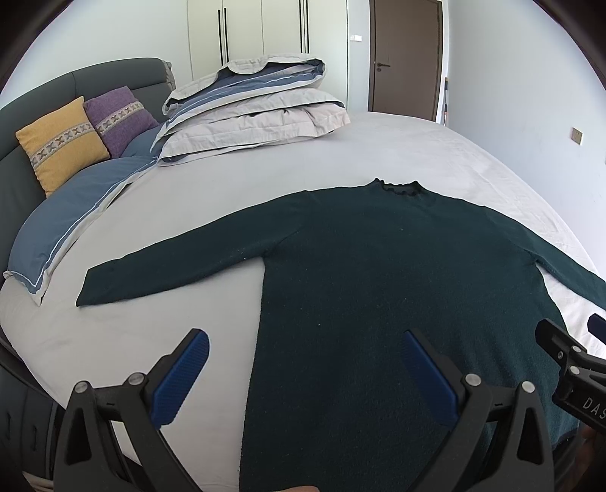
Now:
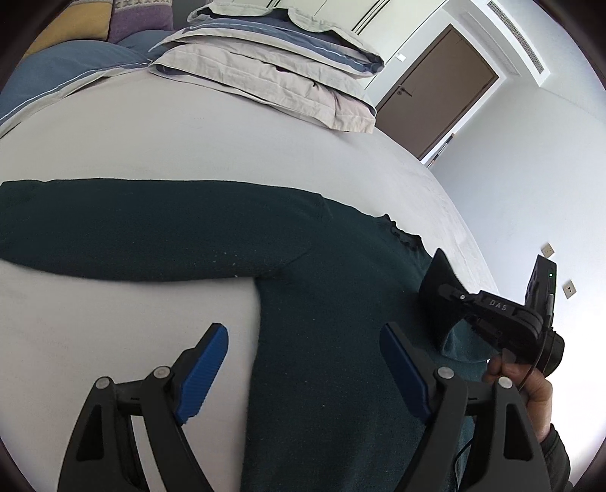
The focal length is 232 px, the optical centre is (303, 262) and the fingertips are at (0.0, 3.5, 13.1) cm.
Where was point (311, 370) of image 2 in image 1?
[304, 301]
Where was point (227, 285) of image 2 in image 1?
[243, 265]
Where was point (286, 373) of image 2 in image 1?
[283, 306]
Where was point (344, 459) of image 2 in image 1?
[342, 368]
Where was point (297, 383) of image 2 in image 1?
[295, 312]
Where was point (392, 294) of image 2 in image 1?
[389, 235]
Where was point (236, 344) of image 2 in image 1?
[249, 299]
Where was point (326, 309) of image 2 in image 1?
[316, 260]
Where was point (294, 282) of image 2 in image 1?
[288, 251]
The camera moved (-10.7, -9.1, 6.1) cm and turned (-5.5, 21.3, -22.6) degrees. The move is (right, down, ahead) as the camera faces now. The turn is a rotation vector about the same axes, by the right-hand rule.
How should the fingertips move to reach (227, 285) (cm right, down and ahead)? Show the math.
Same point in image 1: (243, 265)
Lens distortion: small
Corrected for the turn = (243, 265) rotated by (5.5, -21.3, 22.6) degrees = (146, 194)
Disparity in y = 194 - 285 = -91 px
Pixels from centre = 194 - 262 = -68 px
Depth = (focal length * move down - pixels from centre * move ahead) / disparity = (232 * (-9.1) - (-68) * 6.1) / (-91) = (-2111.2 - (-414.8)) / (-91) = -1696.4 / (-91) = 18.6 cm
Right of the camera ~ -6.4 cm
Down from the camera ~ 2.0 cm
From the fingertips = (right, down, depth) - fingertips = (-6.4, 2.0, 18.6) - (0.0, 3.5, 13.1) = (-6.4, -1.5, 5.5) cm
Between the fingers? no
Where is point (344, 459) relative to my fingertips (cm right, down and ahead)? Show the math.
Same point in image 1: (342, 368)
Lens distortion: too large to triangulate
Depth by eye ~ 13.8 cm
Right of the camera ~ 3.4 cm
Down from the camera ~ 16.3 cm
From the fingertips = (right, down, depth) - fingertips = (3.4, 16.3, 13.8) - (0.0, 3.5, 13.1) = (3.4, 12.8, 0.7) cm
Between the fingers? no
